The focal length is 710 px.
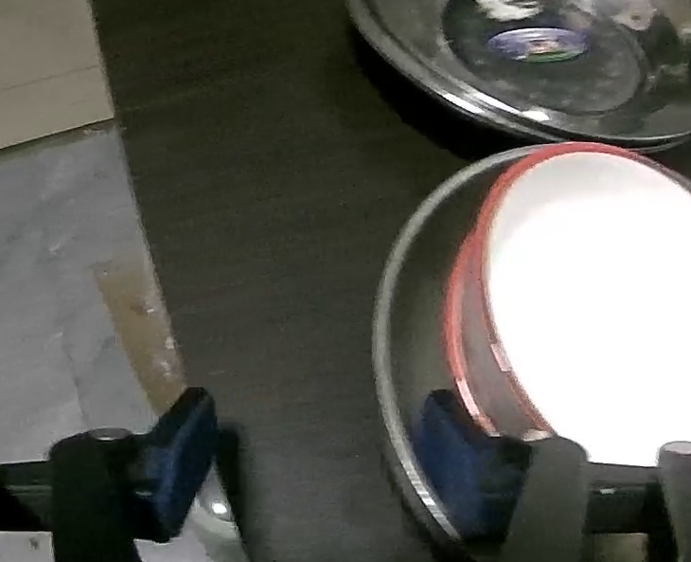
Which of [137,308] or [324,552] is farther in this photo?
[137,308]

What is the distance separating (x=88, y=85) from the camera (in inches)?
47.81

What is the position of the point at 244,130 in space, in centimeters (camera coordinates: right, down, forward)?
(-3.6, -5.4, 24.8)

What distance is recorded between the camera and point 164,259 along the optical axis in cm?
21.8

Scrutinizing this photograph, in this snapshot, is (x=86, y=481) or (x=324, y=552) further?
(x=324, y=552)

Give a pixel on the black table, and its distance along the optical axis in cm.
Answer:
(236, 37), 27.2 cm

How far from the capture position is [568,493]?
0.286ft

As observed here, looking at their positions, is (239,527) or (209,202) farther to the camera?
(209,202)

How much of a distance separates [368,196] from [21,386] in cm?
85.6

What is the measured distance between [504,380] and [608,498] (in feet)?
0.134

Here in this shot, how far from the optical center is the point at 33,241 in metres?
1.053

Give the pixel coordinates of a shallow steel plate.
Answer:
(405, 301)

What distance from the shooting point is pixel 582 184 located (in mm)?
166

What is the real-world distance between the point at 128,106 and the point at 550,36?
17.8 centimetres

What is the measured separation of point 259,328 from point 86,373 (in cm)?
83.1

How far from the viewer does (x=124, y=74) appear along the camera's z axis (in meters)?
0.255

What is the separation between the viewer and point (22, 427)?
2.963 feet

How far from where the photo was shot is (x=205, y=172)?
0.237 meters

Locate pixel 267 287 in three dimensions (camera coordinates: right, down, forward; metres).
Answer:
(-0.024, 0.002, 0.218)
